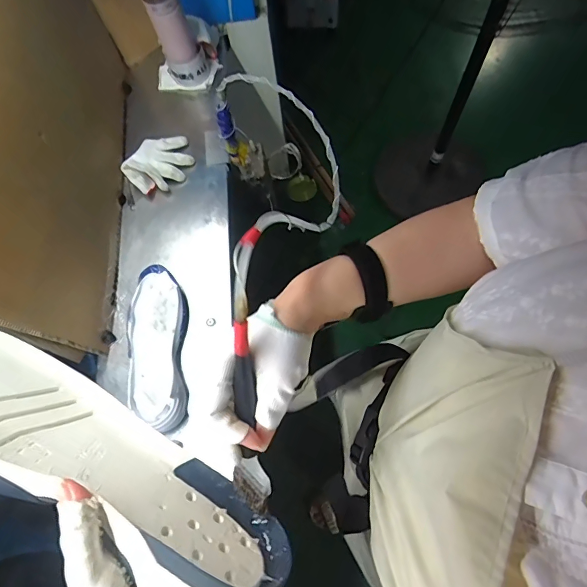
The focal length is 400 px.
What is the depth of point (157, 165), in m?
0.797
